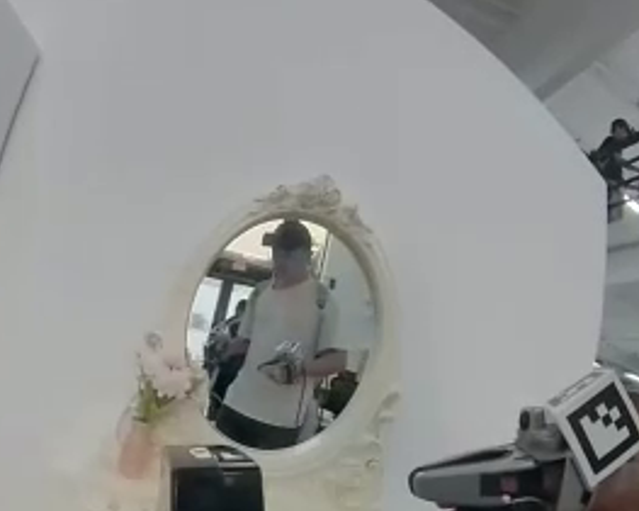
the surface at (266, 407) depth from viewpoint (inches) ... 32.5
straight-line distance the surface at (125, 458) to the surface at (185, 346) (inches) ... 11.2
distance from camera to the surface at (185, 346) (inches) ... 30.1
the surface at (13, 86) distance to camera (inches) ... 29.8
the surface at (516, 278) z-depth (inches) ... 42.3
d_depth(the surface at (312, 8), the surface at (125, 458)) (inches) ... 19.2
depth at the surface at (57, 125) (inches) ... 32.1
